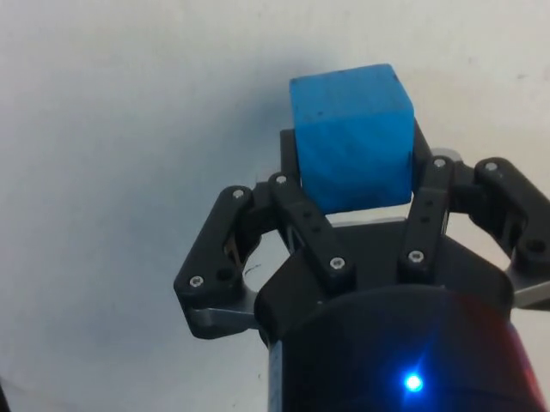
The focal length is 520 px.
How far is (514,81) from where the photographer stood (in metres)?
0.320

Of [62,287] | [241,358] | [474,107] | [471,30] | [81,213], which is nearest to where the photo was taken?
[471,30]

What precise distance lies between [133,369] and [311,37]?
0.333 m

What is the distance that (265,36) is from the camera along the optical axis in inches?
12.01

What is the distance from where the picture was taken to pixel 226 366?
1.554 ft

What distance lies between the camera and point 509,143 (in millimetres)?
345

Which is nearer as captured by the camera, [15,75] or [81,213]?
[15,75]

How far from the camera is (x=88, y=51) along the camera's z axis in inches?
12.23

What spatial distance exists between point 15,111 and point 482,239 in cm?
33.3

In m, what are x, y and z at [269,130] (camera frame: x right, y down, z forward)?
(-0.005, -0.055, 0.339)

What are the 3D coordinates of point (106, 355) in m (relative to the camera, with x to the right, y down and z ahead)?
(-0.151, 0.124, 0.465)

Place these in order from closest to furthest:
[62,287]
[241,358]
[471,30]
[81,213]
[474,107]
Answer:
[471,30], [474,107], [81,213], [62,287], [241,358]

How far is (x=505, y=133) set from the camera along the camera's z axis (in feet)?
1.117

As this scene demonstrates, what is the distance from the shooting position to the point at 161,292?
42.1cm

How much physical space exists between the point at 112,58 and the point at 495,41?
0.225m

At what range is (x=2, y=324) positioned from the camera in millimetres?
442

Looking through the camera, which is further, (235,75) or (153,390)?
(153,390)

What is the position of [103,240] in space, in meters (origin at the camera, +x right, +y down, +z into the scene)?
(-0.129, 0.019, 0.392)

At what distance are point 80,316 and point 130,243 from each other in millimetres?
93

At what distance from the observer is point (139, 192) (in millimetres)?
367

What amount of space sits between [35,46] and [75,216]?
122mm

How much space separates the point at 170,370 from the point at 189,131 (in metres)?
0.242
